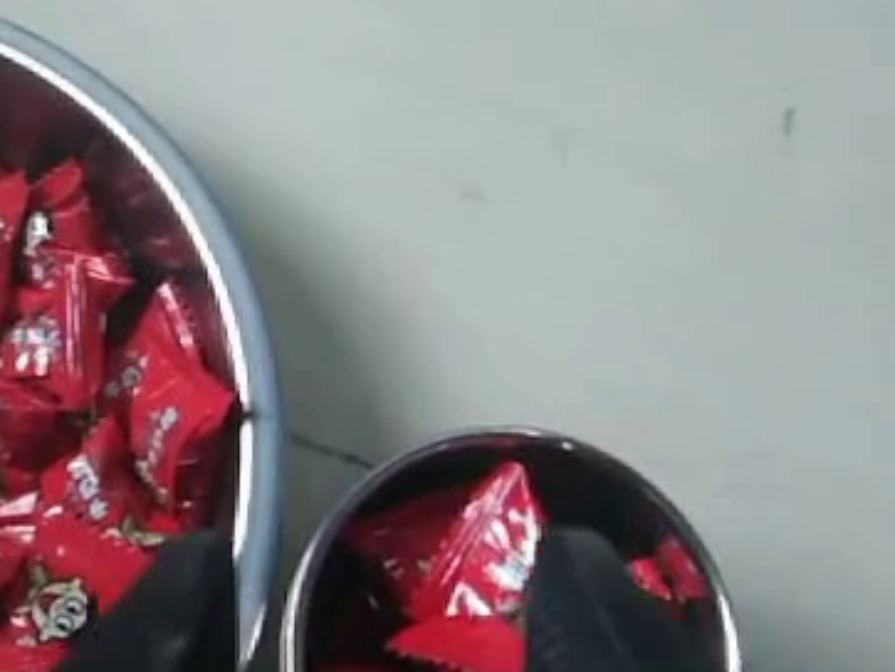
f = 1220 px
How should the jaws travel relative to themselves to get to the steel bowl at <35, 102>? It needs 7.7 cm to the left, 1.6 cm up and 17.0 cm forward.
